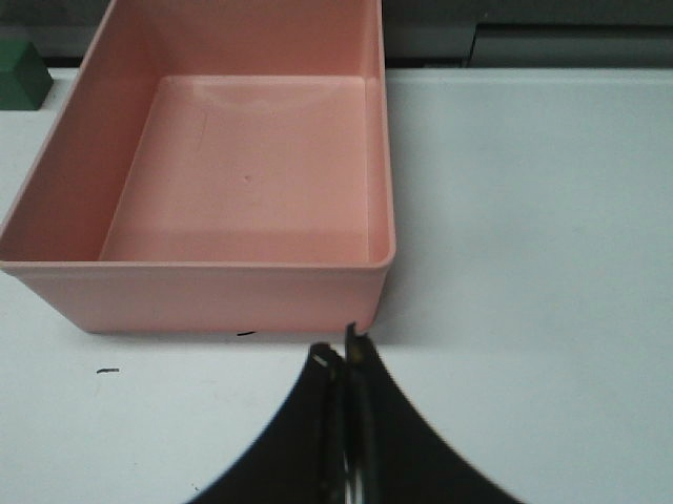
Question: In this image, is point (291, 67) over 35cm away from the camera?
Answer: Yes

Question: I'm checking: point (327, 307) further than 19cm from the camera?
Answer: Yes

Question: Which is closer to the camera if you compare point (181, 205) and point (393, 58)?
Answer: Point (181, 205)

